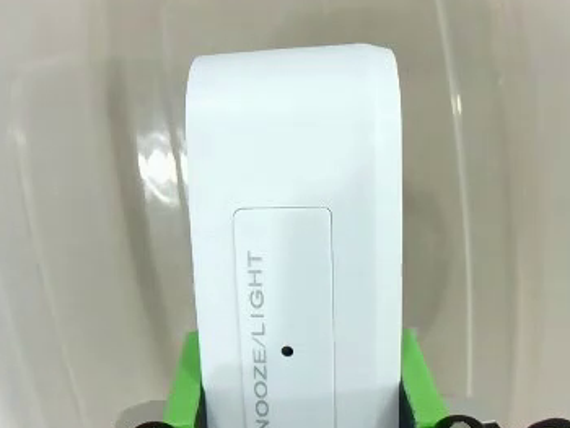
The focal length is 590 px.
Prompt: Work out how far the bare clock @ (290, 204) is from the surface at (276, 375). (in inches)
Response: around 1.4 inches

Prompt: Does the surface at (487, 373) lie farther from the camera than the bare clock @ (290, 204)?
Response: yes

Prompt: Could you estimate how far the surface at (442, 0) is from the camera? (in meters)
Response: around 0.223 meters

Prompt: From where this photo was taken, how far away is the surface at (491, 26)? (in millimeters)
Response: around 224 millimeters

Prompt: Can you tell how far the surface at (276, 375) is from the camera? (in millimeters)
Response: around 123 millimeters

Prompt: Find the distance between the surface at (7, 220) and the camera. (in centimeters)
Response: around 16.5 centimeters

